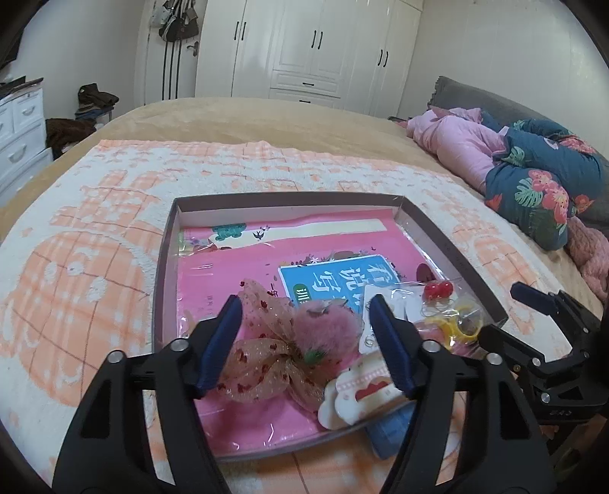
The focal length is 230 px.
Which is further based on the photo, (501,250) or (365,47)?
(365,47)

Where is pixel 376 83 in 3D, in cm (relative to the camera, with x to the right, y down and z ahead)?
(84.2, -185.1, 217.4)

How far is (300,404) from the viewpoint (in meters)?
0.122

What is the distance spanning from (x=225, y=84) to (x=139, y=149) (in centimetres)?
213.4

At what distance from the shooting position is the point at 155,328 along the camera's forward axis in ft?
0.371

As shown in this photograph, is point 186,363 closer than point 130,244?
Yes

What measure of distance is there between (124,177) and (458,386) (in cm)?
45.6

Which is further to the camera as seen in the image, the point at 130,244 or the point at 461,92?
the point at 461,92

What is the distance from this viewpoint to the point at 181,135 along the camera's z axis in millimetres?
491

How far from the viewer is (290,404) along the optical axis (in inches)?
4.95

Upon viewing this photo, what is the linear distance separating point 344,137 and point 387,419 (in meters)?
0.761

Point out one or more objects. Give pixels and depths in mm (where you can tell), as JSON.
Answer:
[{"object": "gauze bow", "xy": [267, 353], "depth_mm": 125}, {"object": "tray", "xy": [164, 266], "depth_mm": 157}, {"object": "pink pom-pom hair tie", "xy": [327, 323]}]

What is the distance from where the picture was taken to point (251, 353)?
119mm

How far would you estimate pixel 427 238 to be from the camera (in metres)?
0.283

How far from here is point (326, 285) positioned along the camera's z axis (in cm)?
20.9

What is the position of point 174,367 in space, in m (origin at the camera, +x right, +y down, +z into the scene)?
(-0.042, 0.040, 0.059)

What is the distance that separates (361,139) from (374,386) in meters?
0.788

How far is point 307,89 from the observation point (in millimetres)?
2135
